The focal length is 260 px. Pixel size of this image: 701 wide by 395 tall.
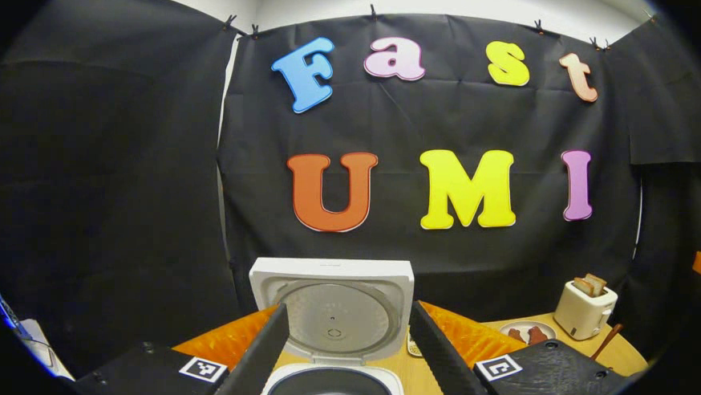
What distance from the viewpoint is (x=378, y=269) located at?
315 millimetres

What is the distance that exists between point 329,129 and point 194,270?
29.56 inches

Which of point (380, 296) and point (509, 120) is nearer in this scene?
point (380, 296)

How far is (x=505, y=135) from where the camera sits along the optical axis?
771 millimetres

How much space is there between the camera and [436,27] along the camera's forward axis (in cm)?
78.2

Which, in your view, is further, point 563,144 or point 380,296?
point 563,144

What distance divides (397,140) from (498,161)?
36.9 centimetres

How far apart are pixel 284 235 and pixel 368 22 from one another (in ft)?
3.385

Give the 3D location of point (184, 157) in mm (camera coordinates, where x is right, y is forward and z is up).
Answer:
(-582, 755, 157)

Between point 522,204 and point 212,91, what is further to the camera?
point 212,91

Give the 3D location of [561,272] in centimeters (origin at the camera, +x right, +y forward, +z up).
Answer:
(81.0, 69.4, -33.0)

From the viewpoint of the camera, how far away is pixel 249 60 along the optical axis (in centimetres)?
91.4

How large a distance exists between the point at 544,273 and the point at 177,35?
171.8cm

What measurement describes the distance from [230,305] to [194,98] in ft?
3.029

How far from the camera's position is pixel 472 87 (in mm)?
778

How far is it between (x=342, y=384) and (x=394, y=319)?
18.8cm

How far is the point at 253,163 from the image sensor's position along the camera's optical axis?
0.906 metres

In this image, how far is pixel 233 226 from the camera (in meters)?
0.916

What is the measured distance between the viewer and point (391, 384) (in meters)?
0.306

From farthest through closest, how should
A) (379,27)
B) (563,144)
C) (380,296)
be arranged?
1. (379,27)
2. (563,144)
3. (380,296)

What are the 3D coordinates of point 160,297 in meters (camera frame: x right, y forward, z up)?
(-0.628, 0.610, -0.372)

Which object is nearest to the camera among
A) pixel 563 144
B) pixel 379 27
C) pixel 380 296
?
pixel 380 296

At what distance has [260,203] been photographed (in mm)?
901
